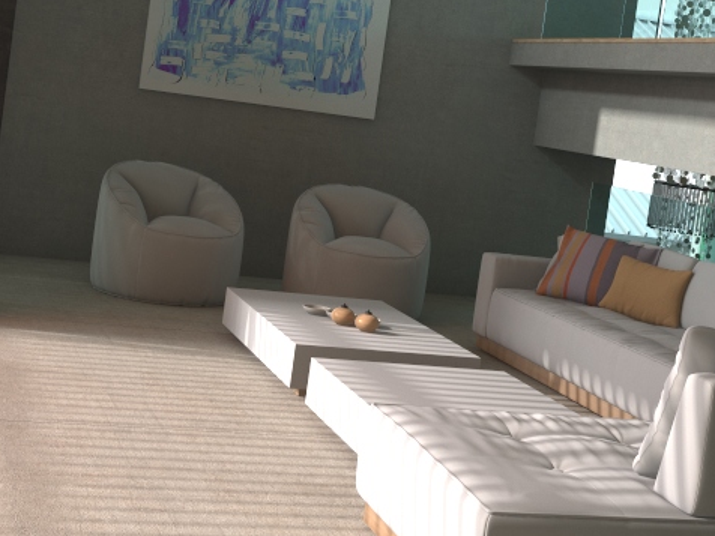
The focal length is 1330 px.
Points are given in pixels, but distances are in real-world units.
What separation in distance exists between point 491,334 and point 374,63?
9.03 ft

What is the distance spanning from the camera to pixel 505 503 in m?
3.48

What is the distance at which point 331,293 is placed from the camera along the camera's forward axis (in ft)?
26.7

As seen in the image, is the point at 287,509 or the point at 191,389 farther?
the point at 191,389

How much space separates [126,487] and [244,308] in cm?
251

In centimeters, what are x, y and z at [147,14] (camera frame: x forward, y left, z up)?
(901, 144, 174)

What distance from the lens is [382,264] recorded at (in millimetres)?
8147

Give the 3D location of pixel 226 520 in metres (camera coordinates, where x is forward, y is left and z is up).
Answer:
(4.22, 0.41, -0.78)

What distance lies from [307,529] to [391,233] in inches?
177

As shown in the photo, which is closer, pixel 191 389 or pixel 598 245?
pixel 191 389

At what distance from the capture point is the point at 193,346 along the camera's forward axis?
22.4ft

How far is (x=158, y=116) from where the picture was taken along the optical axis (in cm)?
915

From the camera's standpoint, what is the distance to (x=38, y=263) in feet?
28.8

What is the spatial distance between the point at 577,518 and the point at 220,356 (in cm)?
341

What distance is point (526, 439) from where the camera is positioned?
4.18 metres

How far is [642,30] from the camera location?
8.48m

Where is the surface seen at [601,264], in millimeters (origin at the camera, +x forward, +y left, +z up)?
(7404, -1356, 21)

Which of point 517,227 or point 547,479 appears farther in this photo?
point 517,227

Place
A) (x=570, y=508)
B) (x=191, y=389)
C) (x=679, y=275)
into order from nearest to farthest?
(x=570, y=508) < (x=191, y=389) < (x=679, y=275)

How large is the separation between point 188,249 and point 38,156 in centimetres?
172

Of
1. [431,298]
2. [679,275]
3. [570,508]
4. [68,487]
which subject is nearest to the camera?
[570,508]

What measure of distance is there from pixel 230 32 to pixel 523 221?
268cm

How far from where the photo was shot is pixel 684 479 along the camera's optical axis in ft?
11.9
